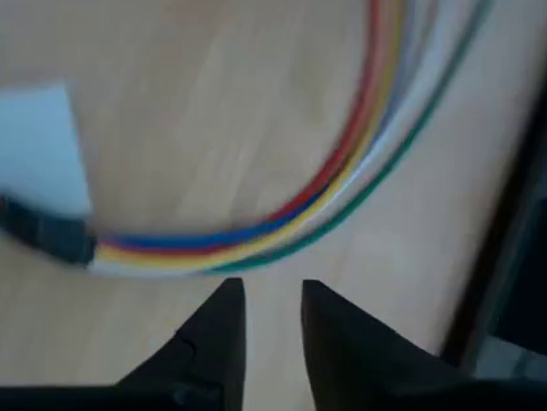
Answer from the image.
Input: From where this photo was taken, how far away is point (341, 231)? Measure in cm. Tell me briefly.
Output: Point (341, 231) sits about 25.9 centimetres away.
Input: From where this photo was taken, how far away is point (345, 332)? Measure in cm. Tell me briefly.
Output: Point (345, 332) sits about 7.4 centimetres away.
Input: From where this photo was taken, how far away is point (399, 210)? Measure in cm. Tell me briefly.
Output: Point (399, 210) sits about 29.1 centimetres away.
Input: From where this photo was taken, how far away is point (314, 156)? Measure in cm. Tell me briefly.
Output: Point (314, 156) sits about 24.1 centimetres away.
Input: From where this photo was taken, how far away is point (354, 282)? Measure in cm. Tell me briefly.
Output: Point (354, 282) sits about 27.1 centimetres away.
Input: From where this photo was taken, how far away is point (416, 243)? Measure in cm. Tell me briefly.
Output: Point (416, 243) sits about 30.5 centimetres away.
